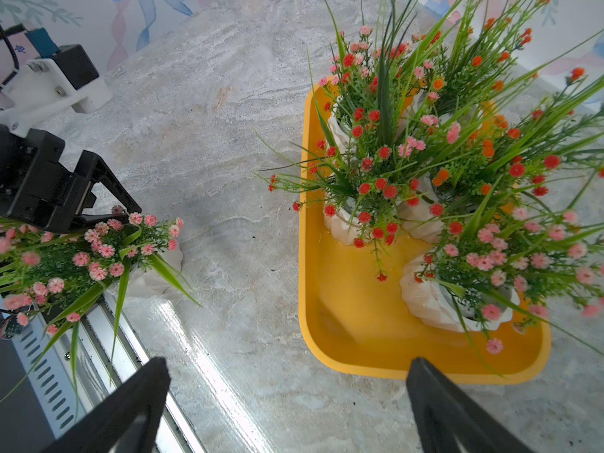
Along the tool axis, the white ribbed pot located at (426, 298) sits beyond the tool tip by 16 cm.
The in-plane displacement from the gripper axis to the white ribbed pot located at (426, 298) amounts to 15 cm to the right and 10 cm down.
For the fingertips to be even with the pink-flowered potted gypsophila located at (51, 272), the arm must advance 10 cm.
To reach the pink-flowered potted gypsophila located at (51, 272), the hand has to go left.
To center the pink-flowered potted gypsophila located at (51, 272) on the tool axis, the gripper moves 19 cm to the left and 3 cm down.
